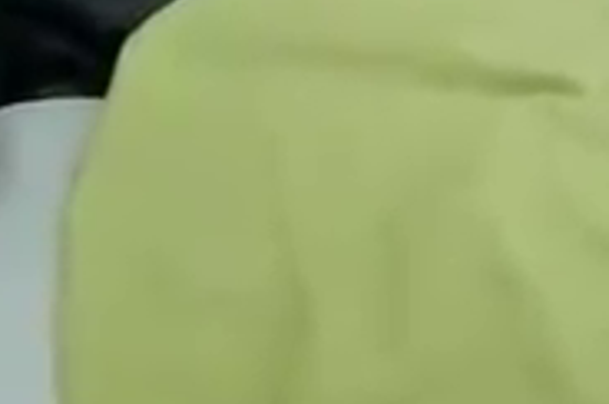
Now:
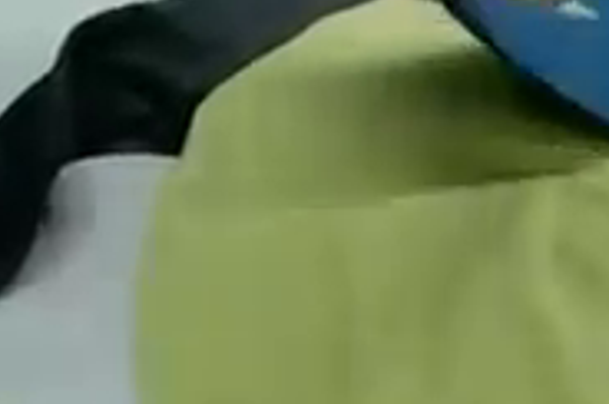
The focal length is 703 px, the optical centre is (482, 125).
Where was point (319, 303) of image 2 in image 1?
[260, 257]
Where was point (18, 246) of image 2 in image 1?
out of view
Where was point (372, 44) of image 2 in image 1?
out of view
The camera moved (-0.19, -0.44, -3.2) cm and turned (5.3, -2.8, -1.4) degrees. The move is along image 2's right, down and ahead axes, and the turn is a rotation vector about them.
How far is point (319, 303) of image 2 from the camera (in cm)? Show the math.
Match in image 1: (260, 257)
Lens distortion: too large to triangulate
Depth ≈ 22.9 cm
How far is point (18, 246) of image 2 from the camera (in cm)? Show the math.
Match in image 1: out of view, so can't triangulate
Depth ≈ 20.8 cm
